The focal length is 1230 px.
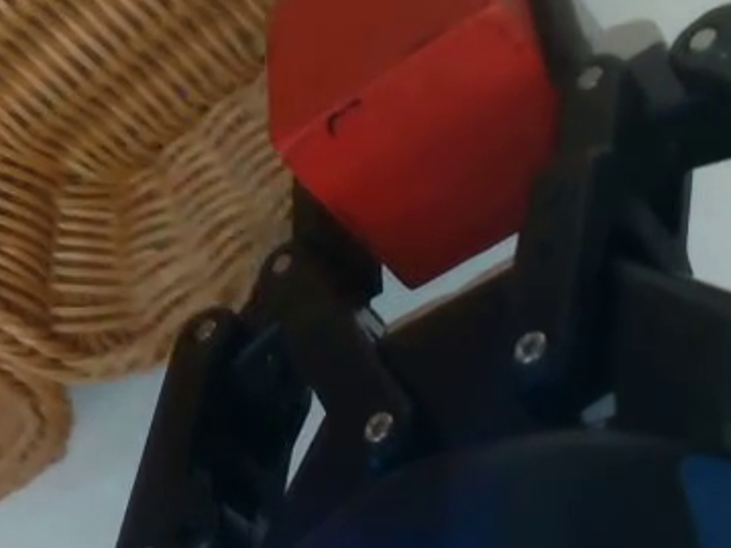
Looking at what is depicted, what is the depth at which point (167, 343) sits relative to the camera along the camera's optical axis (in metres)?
0.360

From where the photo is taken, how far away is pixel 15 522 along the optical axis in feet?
1.734

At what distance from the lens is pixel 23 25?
0.342 meters

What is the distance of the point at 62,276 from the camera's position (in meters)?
0.370

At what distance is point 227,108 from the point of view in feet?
1.204

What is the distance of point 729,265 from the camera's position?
18.30 inches

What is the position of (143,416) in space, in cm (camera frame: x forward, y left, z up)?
(49.0, 8.8, -5.7)

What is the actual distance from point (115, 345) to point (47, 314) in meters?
0.022

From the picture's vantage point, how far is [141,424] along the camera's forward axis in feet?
1.615

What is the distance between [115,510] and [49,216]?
0.644ft

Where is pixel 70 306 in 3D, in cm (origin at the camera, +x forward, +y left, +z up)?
(36.7, 8.8, -1.0)

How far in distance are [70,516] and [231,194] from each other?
0.229m

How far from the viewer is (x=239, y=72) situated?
0.361 m

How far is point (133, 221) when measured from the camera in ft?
1.241

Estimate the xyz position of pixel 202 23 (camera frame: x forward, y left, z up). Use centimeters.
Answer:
(34.9, 4.6, 7.1)
